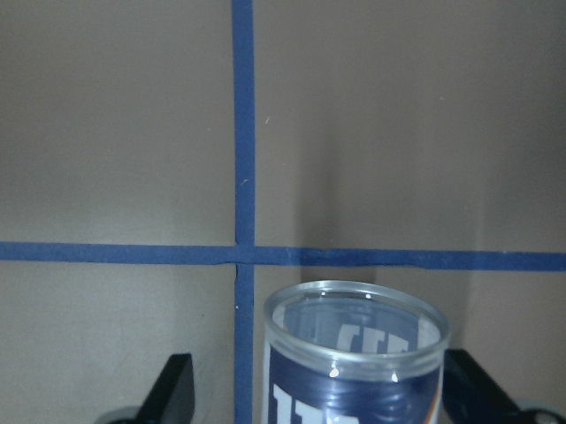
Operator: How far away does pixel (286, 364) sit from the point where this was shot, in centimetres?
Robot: 15.6 centimetres
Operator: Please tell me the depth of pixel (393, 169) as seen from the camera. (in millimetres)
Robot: 203 millimetres
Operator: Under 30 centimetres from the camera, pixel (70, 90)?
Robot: yes
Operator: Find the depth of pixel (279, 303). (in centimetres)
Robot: 20.8 centimetres
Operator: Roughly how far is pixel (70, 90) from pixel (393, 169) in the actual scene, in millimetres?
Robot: 165 millimetres
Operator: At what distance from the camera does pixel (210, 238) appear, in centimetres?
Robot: 21.1 centimetres
